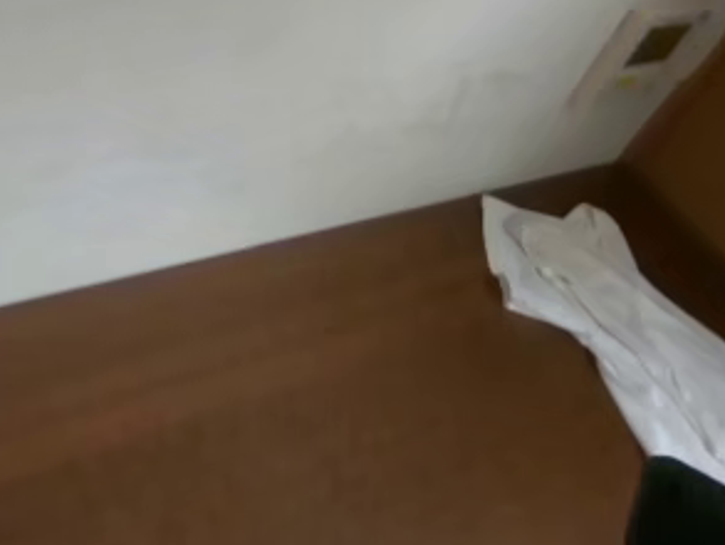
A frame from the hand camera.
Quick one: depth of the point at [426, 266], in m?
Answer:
0.877m
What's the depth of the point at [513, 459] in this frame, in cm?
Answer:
75.6cm
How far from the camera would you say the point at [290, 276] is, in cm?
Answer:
80.0cm
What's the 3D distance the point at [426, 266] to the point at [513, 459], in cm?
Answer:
22.2cm
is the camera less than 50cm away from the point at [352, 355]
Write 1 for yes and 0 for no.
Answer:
0
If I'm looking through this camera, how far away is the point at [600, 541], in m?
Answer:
0.734m
